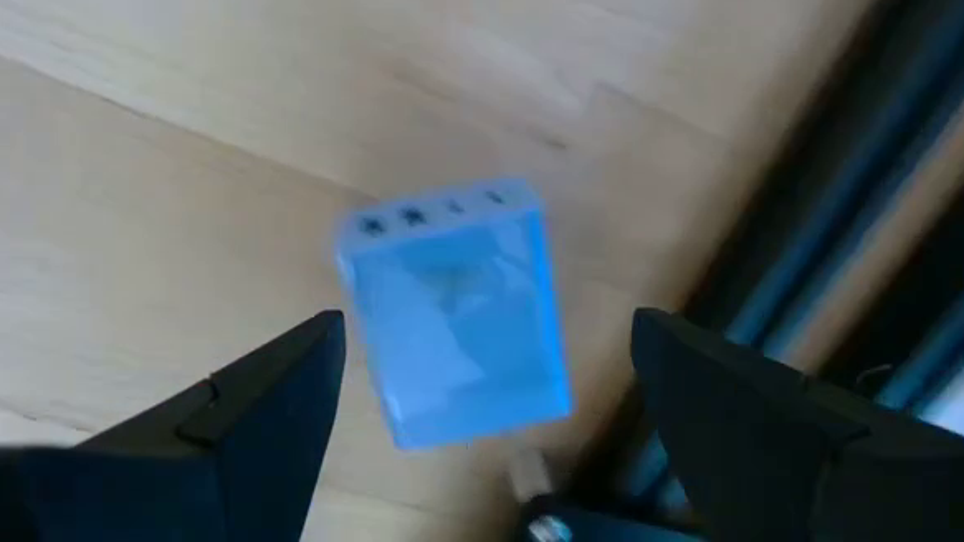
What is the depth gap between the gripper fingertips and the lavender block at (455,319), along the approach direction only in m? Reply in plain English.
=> I'd say 0.012 meters.
